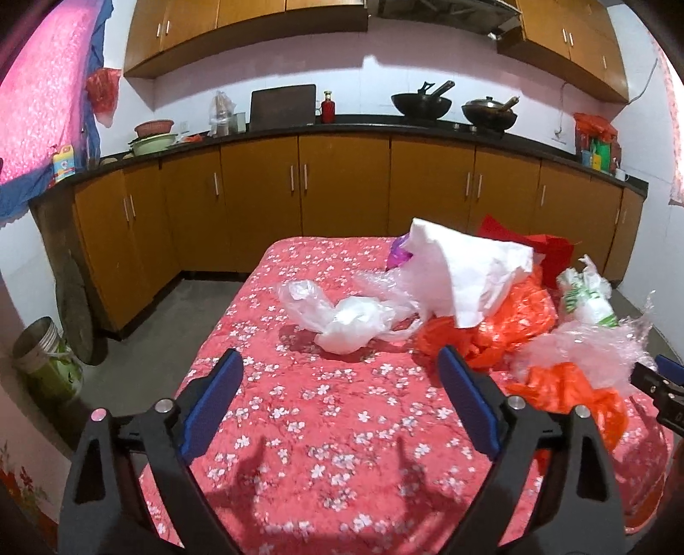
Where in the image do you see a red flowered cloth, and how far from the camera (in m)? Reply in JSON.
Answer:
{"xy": [324, 410], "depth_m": 0.187}

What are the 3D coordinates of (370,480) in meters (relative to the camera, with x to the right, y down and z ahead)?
(0.019, 0.133, 0.134)

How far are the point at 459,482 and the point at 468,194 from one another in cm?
112.6

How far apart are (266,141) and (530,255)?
1.07 metres

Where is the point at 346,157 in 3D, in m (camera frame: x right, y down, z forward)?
(0.023, -0.490, 0.995)

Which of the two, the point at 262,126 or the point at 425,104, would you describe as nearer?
the point at 425,104

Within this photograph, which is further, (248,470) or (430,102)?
(430,102)

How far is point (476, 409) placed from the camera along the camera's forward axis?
7.2 cm

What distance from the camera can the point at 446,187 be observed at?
39.94 inches

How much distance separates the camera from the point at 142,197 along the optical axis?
95.5 centimetres

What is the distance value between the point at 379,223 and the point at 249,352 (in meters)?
0.96

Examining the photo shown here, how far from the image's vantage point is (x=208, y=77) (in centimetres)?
125.4

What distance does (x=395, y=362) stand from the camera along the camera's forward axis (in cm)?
23.2

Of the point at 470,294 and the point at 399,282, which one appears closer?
the point at 470,294

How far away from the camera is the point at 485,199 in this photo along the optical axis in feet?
3.33

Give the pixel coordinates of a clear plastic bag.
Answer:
(342, 316)

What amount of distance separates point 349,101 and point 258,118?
0.56 m

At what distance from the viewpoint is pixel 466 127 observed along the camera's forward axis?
104.5 centimetres

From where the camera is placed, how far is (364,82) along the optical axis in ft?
4.13

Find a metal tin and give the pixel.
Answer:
(36, 337)
